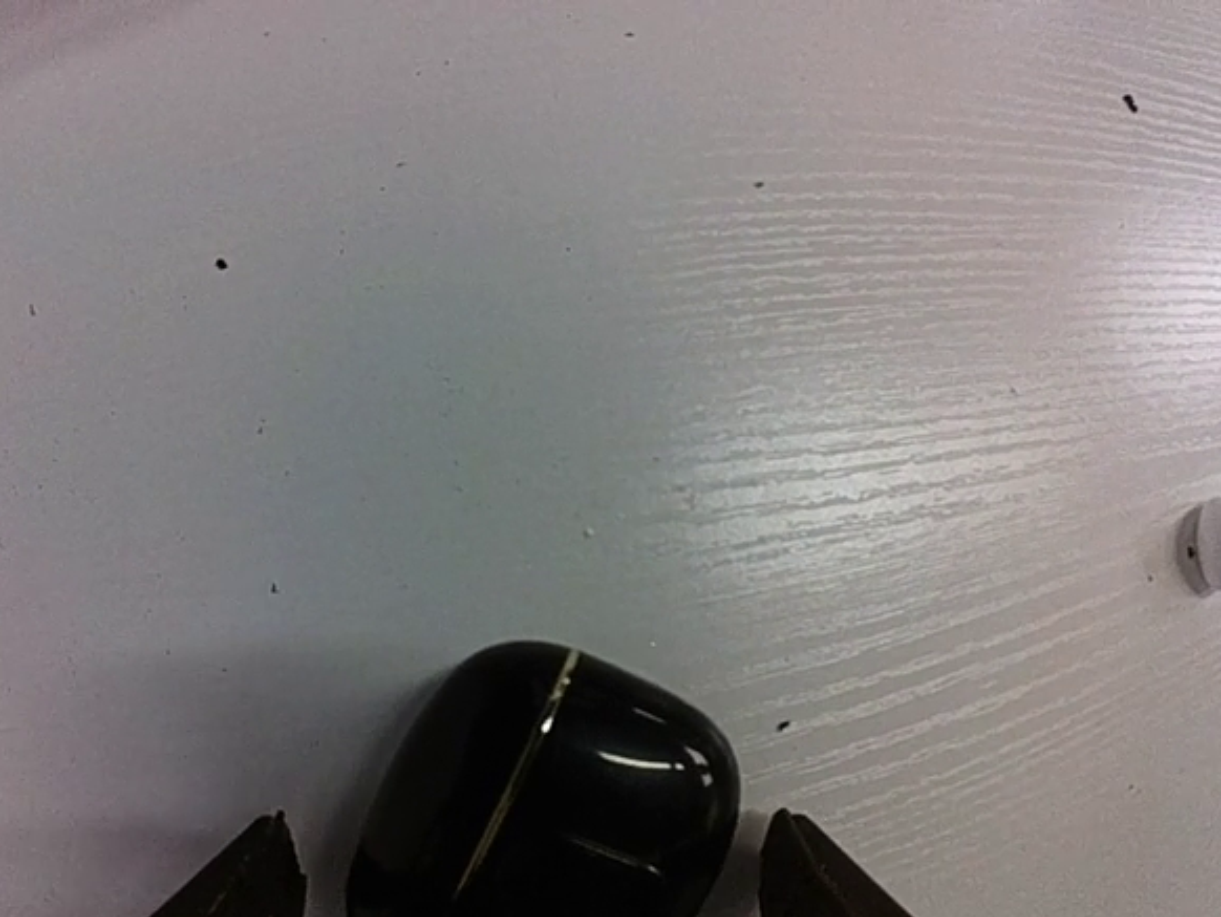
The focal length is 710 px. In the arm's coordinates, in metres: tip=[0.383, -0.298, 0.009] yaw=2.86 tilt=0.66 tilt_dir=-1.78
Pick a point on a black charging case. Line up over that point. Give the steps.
Black charging case: pixel (548, 834)
Where the gripper would land: (535, 858)
Offset right in the picture ≈ 0.003 m
Offset up in the picture ≈ 0.008 m
Picture right, in the arm's axes = (cos(yaw), sin(yaw)) = (cos(2.86), sin(2.86)) = (-0.961, 0.278)
Picture up, in the arm's axes = (-sin(yaw), cos(yaw)) = (-0.278, -0.961)
Move = offset right × picture right + offset up × picture up = 0.003 × (-0.961, 0.278) + 0.008 × (-0.278, -0.961) = (-0.005, -0.007) m
Goal = tip + move = (0.383, -0.298) + (-0.005, -0.007) = (0.378, -0.305) m
Distance to move = √((-0.005)² + (-0.007)²) = 0.009 m
Lined up already (within 0.02 m)? 0.009 < 0.02, so yes
